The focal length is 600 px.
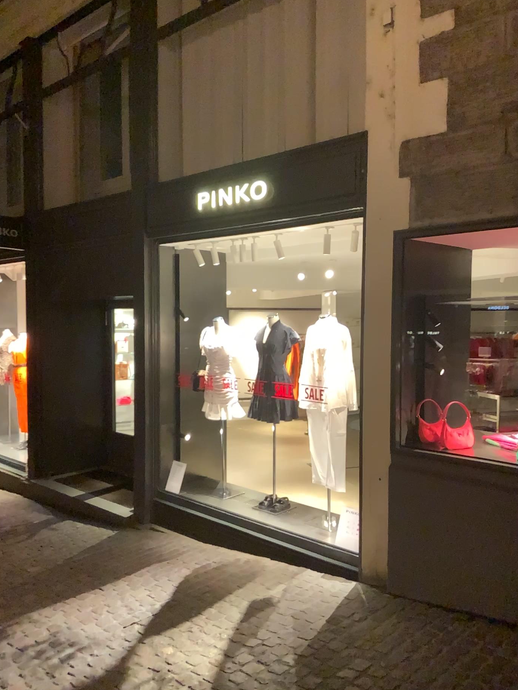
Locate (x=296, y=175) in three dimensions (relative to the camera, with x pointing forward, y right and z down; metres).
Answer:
(4.51, 0.28, -1.27)

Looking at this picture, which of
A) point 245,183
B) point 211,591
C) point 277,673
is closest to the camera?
point 277,673

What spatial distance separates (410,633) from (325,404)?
164cm

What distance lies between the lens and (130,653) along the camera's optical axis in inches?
134

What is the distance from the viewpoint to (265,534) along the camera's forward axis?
494 centimetres

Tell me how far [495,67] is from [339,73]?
1.16 meters

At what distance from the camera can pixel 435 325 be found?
4275mm

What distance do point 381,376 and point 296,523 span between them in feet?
5.49

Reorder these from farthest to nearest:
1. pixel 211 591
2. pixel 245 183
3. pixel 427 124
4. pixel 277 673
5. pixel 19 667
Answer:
pixel 245 183, pixel 211 591, pixel 427 124, pixel 19 667, pixel 277 673

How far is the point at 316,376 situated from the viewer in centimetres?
474

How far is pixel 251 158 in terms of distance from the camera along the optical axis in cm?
482

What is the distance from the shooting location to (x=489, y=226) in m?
3.56

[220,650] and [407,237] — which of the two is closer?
[220,650]

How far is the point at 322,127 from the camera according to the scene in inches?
171

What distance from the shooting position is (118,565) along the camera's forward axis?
4.79m

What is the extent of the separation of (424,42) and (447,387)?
2.26 m

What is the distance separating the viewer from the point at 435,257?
14.2 ft

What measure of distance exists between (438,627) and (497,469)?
955 millimetres

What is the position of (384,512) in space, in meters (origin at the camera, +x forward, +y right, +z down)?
(4.02, 0.84, 1.11)

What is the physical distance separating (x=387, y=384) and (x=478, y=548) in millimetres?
1116

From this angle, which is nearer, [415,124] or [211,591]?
[415,124]

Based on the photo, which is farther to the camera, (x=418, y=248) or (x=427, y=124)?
(x=418, y=248)

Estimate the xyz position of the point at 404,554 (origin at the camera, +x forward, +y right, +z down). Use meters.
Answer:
(3.89, 0.94, 1.35)
